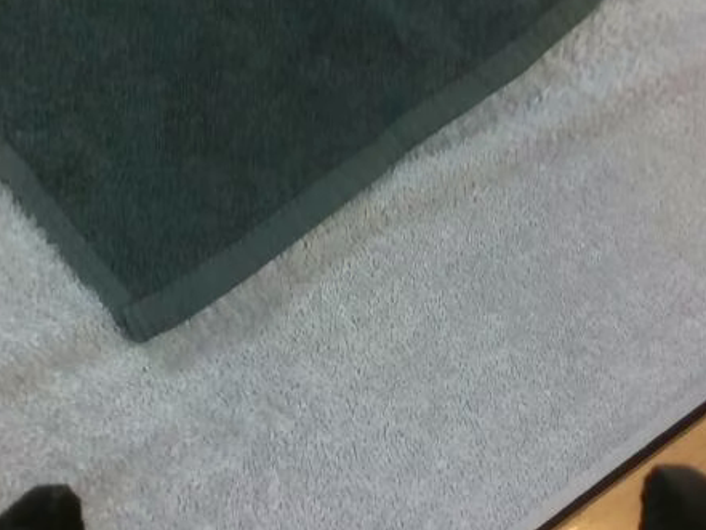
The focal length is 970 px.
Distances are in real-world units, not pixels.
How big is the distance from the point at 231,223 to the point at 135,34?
0.08m

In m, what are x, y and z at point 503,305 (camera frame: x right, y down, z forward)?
(0.062, 0.016, 0.401)

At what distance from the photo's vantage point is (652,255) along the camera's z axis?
434 millimetres

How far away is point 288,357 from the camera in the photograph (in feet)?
1.19

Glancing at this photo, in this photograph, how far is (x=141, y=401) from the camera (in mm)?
338

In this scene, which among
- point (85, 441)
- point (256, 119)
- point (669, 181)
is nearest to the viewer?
point (85, 441)

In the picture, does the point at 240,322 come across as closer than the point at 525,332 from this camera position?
Yes

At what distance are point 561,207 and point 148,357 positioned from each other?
18.8 cm

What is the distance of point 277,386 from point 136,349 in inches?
2.10

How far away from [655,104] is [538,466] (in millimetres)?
175

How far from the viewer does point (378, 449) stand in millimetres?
368

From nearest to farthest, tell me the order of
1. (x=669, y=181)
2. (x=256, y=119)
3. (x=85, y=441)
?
(x=85, y=441), (x=256, y=119), (x=669, y=181)

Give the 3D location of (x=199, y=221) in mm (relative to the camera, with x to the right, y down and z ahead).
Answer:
(-56, -16, 356)

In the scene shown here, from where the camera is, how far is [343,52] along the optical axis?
0.39 metres

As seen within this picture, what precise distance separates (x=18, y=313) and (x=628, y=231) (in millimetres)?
257

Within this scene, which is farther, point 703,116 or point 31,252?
point 703,116

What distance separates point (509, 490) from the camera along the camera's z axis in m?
0.39

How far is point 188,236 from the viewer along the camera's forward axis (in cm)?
35.3

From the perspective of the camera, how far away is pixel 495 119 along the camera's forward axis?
415mm

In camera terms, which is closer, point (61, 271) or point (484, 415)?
point (61, 271)

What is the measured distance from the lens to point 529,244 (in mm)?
410

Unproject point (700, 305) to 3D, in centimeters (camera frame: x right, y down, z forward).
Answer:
(15.4, 1.8, 44.0)

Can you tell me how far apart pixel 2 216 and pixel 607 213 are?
25.0 cm
